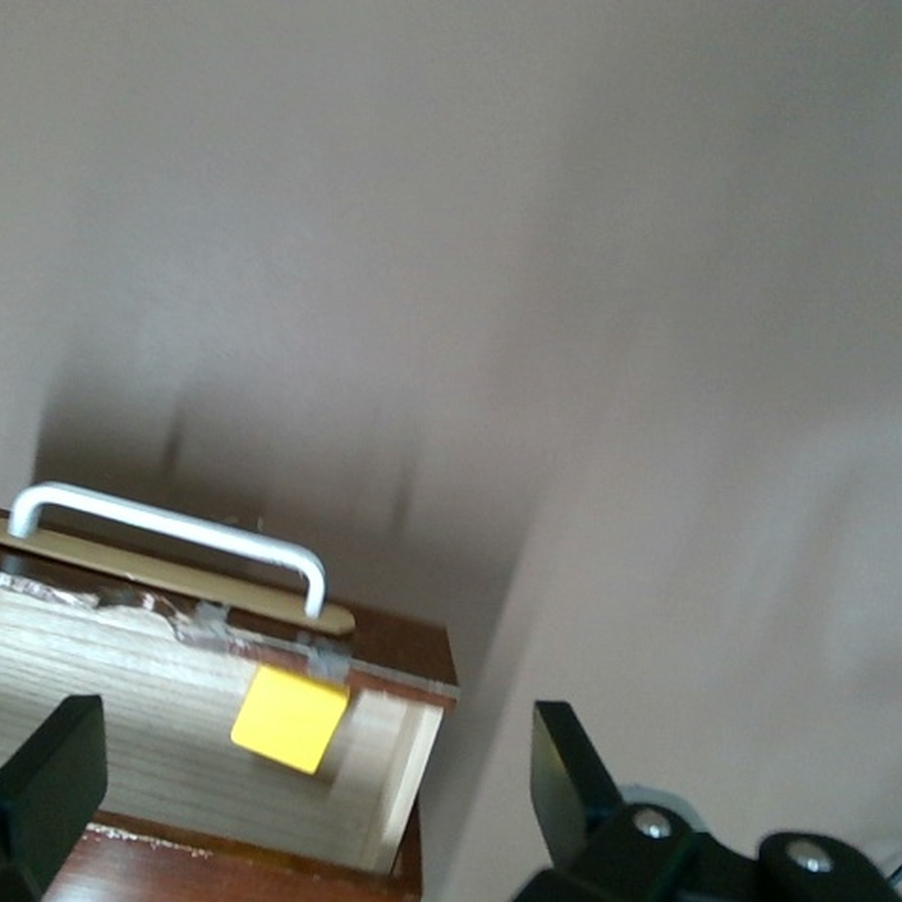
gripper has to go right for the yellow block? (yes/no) no
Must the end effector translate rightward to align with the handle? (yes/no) no
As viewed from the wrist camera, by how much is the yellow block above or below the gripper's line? 10.5 cm down
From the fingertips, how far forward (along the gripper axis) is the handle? 21.6 cm
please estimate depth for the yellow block 38.0 cm
